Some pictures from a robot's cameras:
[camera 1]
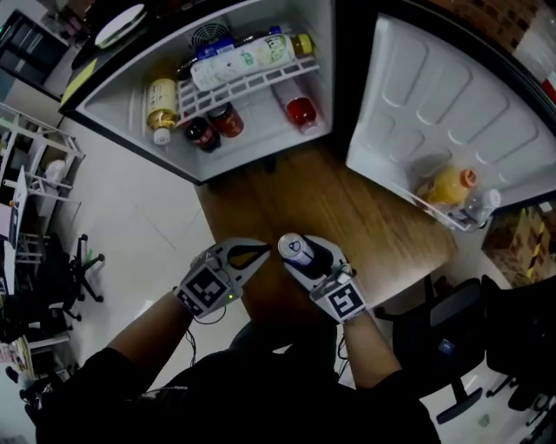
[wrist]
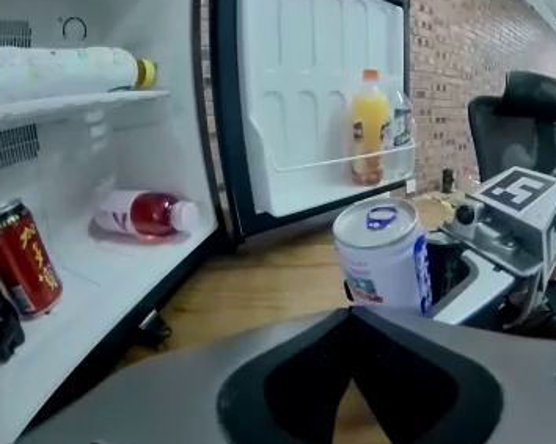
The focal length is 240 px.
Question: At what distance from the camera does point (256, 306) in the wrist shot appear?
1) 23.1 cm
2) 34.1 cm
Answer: 2) 34.1 cm

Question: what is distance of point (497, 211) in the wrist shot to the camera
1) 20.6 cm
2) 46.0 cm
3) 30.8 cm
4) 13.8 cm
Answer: 4) 13.8 cm

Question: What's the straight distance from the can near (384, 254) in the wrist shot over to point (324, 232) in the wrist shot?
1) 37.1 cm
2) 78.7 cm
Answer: 1) 37.1 cm

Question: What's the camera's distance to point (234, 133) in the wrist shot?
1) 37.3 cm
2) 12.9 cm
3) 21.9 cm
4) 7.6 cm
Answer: 1) 37.3 cm

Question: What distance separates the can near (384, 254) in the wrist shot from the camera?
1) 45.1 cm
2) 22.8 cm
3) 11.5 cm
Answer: 3) 11.5 cm

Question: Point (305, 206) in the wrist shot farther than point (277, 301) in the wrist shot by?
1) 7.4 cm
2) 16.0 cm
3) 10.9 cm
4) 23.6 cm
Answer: 1) 7.4 cm

